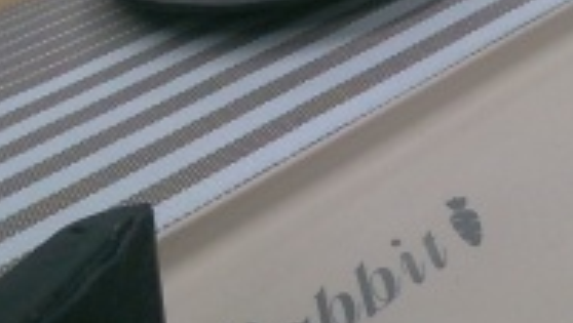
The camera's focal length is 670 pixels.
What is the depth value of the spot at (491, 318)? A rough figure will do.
16 centimetres

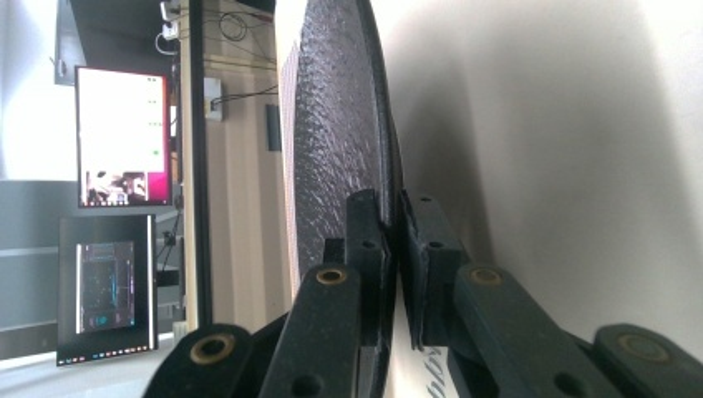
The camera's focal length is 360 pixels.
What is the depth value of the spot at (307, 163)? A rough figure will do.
21 centimetres

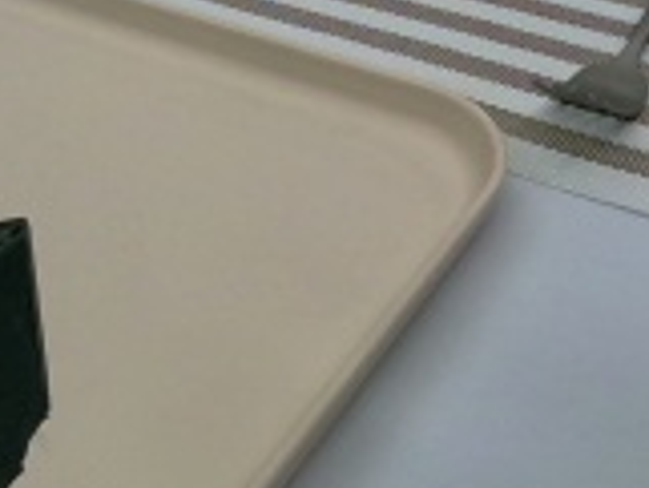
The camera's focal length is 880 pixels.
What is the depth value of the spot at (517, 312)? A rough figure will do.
19 centimetres

